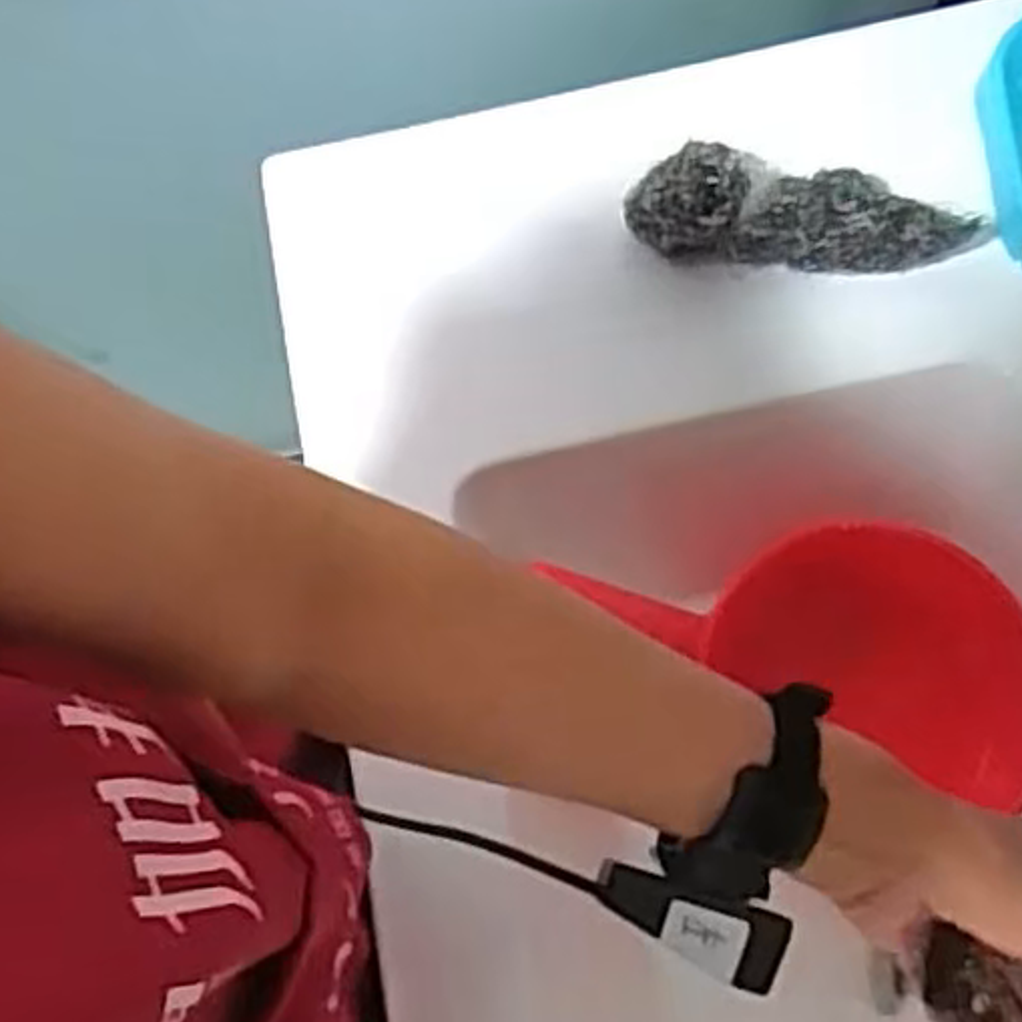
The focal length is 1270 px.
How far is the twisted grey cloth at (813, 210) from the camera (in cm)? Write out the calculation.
Endpoints: (624, 198), (992, 224)
Real size ≈ 19.7 cm
Size in pixels = √((992 − 624)² + (224 − 198)²) = 369 px
Distance = focal length × real size / size in pixels = 1270 × 19.7 / 369 = 67.8 cm
